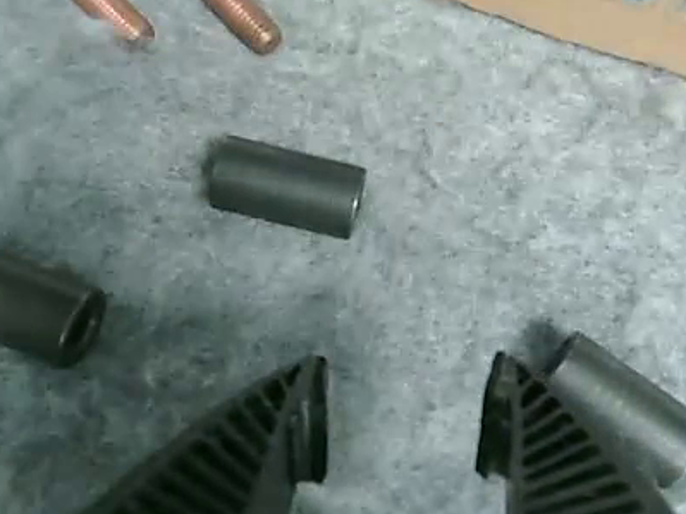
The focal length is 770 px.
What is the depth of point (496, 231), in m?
0.195
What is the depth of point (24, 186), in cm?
18.2
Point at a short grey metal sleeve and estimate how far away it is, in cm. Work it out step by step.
Position in the image: (263, 181)
Edge pixels: (209, 168), (360, 204)
Apparent size = sqrt((360 - 209)^2 + (204 - 168)^2) = 155 px
Physical size ≈ 3.5 cm
Depth = focal length * physical size / apparent size = 770 * 3.5 / 155 = 17.4 cm
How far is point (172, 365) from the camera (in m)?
0.167
